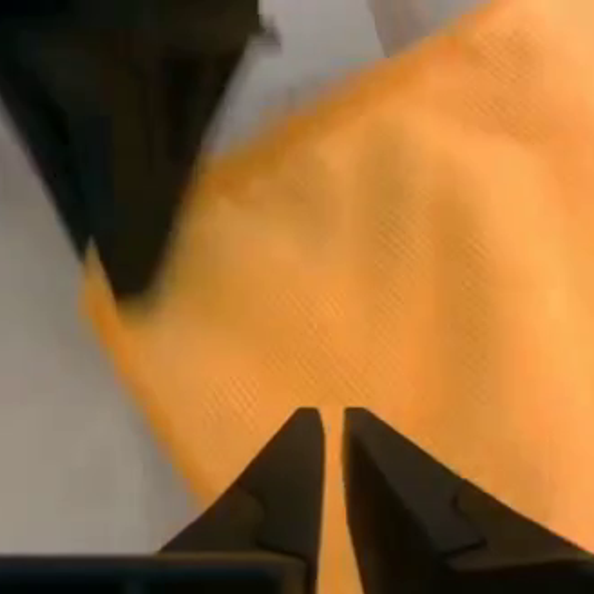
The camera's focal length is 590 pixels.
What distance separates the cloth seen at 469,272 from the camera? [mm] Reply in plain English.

That's 152 millimetres.

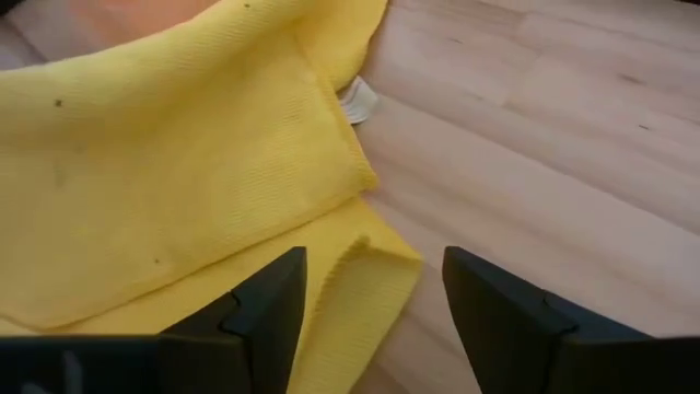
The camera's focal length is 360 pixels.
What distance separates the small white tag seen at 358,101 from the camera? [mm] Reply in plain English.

That's 206 millimetres.

